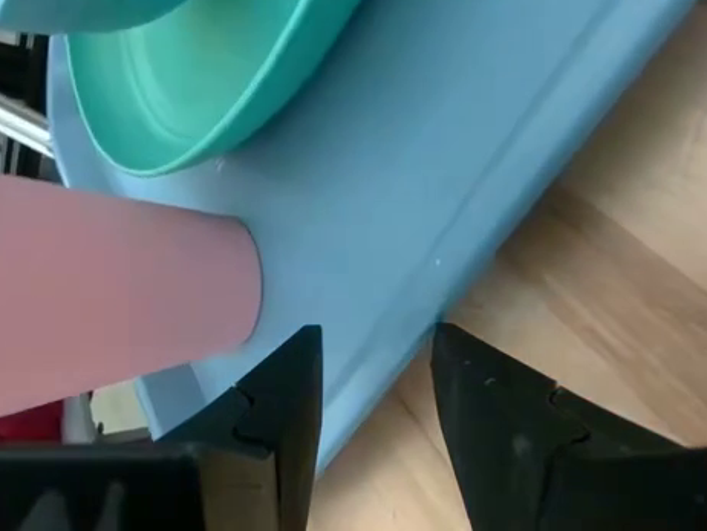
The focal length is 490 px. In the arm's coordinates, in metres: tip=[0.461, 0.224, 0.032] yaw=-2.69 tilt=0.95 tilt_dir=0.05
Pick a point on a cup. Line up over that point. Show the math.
Cup: at (23, 5)
Where the gripper would land: (397, 338)
Error right in the image ≈ -0.092 m
Error up in the image ≈ 0.092 m
Image right, in the arm's axes = (cos(yaw), sin(yaw)) = (cos(-2.69), sin(-2.69)) = (-0.900, -0.436)
Image up, in the arm's axes = (-sin(yaw), cos(yaw)) = (0.436, -0.900)
Move = error right × image right + error up × image up = -0.092 × (-0.900, -0.436) + 0.092 × (0.436, -0.900) = (0.123, -0.043) m
New position = tip + move = (0.461, 0.224) + (0.123, -0.043) = (0.584, 0.181) m
Distance to move = √(0.123² + (-0.043)²) = 0.130 m
Lined up already (within 0.02 m)? 0.130 ≥ 0.02, so no
